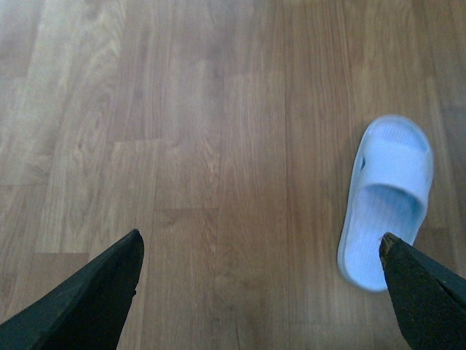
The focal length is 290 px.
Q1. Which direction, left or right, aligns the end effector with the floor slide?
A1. right

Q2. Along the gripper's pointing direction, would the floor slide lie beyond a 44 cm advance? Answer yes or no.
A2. No

